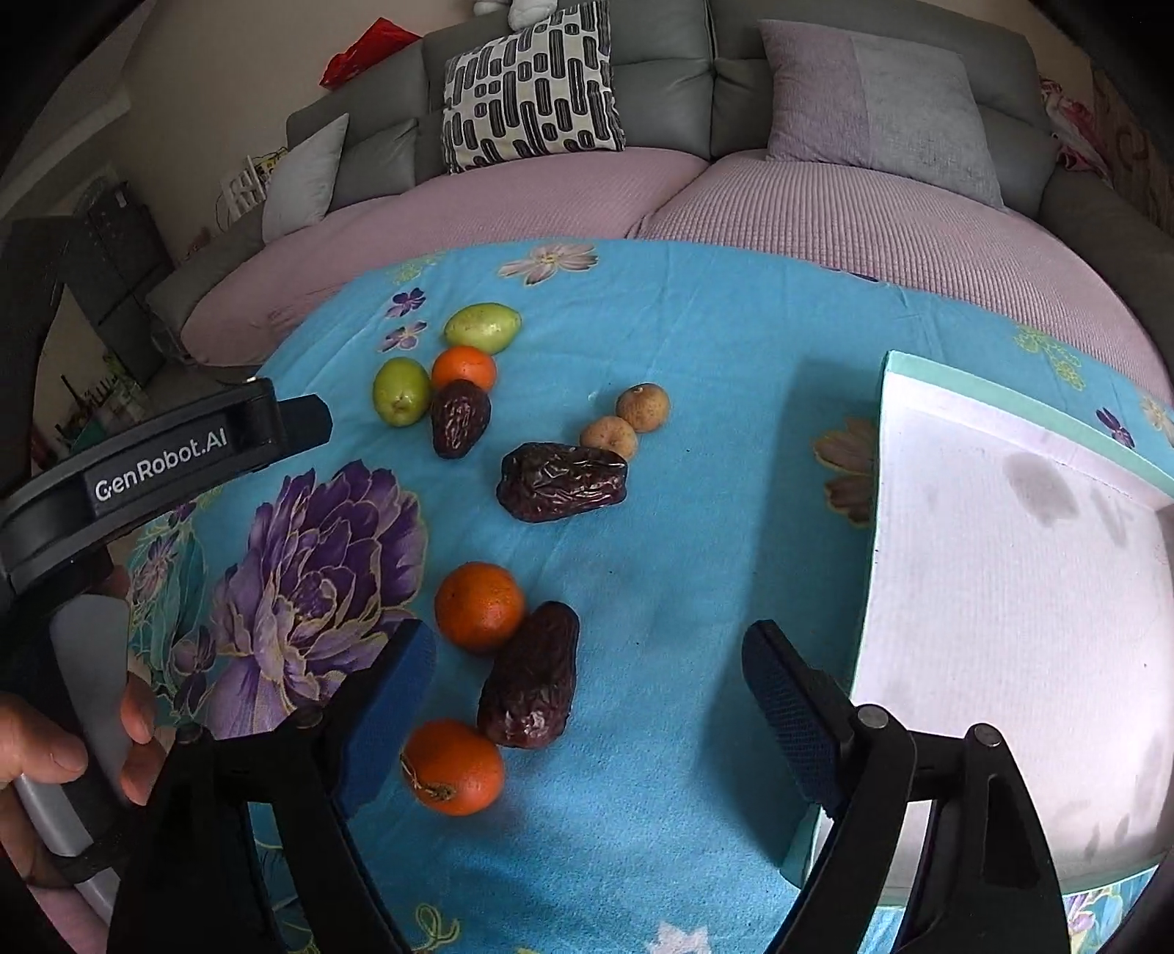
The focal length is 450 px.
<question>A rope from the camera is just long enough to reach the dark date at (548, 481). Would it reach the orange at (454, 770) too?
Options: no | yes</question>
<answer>yes</answer>
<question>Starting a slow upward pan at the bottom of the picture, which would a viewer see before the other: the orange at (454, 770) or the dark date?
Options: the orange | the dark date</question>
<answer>the orange</answer>
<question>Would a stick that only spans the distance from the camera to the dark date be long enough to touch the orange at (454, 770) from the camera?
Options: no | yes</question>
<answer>yes</answer>
